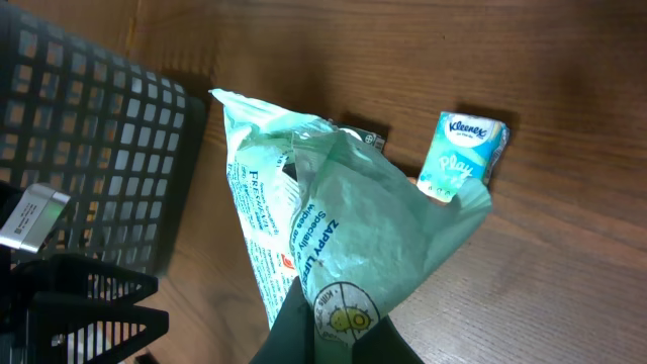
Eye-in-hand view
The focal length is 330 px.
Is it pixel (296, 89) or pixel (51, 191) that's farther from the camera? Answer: That's pixel (296, 89).
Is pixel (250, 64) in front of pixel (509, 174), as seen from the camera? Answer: Nope
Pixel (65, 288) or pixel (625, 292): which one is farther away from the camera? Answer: I think pixel (65, 288).
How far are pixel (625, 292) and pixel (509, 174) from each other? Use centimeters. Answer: It comes to 10.8 cm.
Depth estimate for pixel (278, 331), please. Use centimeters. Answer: About 6.3 cm.
